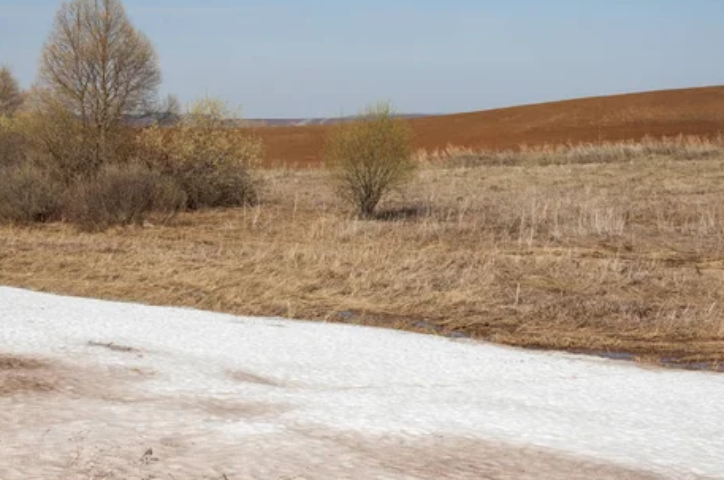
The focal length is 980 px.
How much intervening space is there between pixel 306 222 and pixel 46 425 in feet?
63.3

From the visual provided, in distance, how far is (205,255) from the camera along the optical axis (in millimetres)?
20824

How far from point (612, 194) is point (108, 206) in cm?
1542

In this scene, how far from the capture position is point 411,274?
59.1ft

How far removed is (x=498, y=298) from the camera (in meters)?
16.6

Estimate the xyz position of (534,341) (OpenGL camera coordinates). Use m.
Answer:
(2.48, -1.45, -14.07)

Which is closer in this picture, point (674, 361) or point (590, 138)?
point (674, 361)

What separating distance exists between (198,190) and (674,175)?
1672 centimetres

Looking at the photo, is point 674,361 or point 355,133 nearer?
point 674,361

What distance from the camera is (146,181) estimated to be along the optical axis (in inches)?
1118

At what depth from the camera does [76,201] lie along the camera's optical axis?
27.2 meters

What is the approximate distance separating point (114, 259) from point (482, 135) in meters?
58.9

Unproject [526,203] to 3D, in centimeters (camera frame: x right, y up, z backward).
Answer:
(484, 107, -2886)

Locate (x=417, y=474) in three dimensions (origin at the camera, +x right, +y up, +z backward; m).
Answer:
(0.41, -1.73, -7.23)

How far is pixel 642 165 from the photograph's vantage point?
1530 inches

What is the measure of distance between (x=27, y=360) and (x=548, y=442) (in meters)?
5.85

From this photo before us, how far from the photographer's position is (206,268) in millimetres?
19106

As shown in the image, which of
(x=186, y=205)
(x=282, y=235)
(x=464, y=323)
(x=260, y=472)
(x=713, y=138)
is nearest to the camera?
(x=260, y=472)

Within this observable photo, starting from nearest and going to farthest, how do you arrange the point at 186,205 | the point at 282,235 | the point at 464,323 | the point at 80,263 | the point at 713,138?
the point at 464,323
the point at 80,263
the point at 282,235
the point at 186,205
the point at 713,138

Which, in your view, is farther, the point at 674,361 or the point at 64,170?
the point at 64,170

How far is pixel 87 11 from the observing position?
106 feet

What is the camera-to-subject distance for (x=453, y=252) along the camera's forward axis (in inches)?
808

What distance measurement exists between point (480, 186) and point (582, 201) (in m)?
6.53
